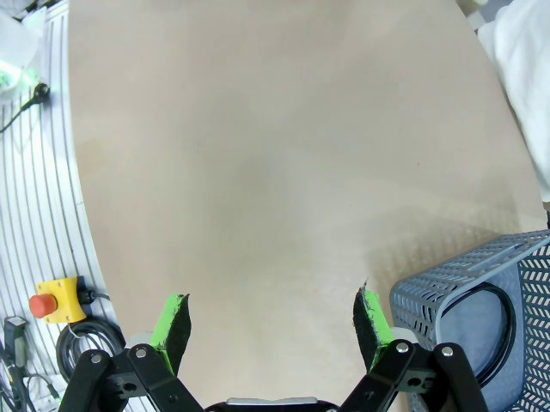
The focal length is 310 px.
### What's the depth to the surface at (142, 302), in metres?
0.320 metres

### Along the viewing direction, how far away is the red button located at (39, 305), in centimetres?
35.6 centimetres

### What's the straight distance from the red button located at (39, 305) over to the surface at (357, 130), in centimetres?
50.7 centimetres

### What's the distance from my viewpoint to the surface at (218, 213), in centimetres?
32.8 centimetres

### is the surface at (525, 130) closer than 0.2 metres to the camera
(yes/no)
no

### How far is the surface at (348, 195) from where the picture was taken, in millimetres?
331 millimetres

